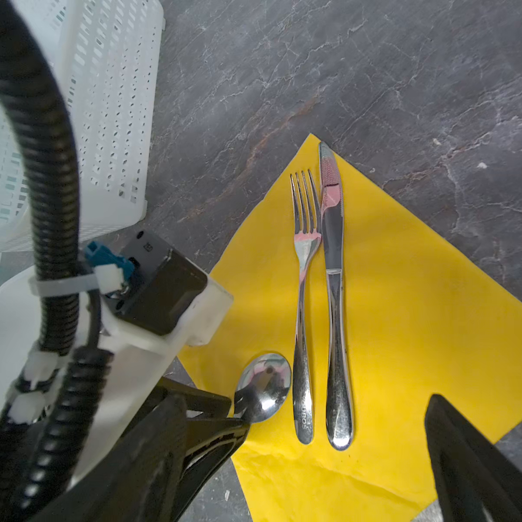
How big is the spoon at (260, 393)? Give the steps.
True size ≈ 4.8 cm
Edges: (249, 422), (276, 354)
Size in the image = √((276 - 249)² + (422 - 354)²) = 73 px
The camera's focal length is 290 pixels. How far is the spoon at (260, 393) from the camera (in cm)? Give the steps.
Depth = focal length × true size / size in the image = 290 × 4.8 / 73 = 19.1 cm
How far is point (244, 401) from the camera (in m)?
0.210
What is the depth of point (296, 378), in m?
0.193
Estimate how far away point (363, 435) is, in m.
0.167
